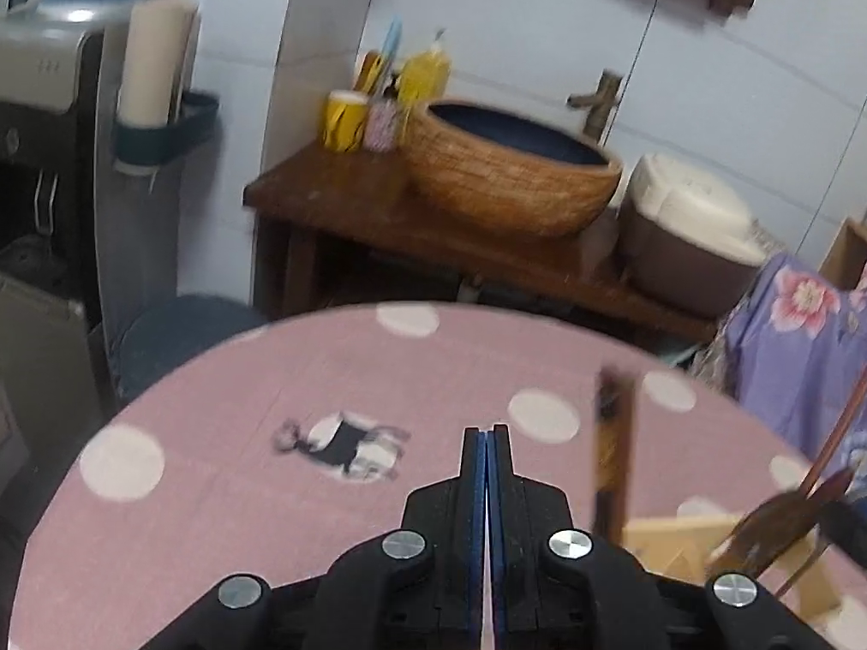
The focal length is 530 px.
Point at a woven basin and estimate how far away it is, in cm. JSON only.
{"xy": [506, 171], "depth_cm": 74.1}
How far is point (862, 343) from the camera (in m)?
0.806
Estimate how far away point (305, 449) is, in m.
0.384
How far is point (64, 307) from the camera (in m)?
0.614
